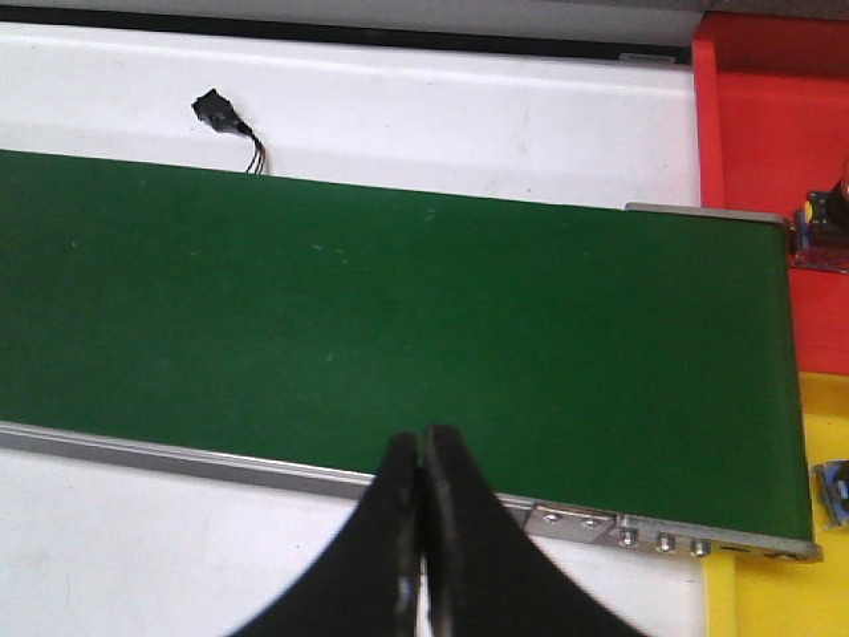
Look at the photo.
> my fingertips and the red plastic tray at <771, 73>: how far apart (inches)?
17.7 in.
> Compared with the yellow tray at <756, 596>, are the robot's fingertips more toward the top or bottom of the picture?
Top.
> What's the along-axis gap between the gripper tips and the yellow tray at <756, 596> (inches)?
5.8 in.
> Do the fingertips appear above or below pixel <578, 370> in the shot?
Below.
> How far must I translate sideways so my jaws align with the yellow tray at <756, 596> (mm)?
Right by 156 mm.
